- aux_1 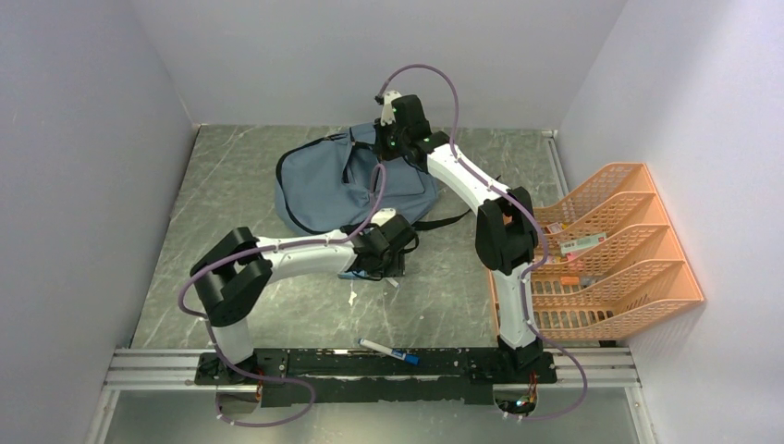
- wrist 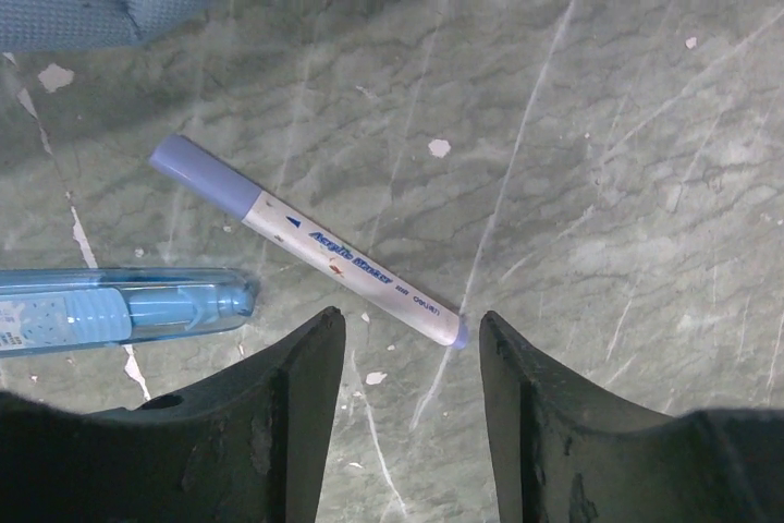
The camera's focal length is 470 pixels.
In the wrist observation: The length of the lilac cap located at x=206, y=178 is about 3.1 centimetres.
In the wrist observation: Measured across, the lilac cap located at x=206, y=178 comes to 1.2 centimetres.
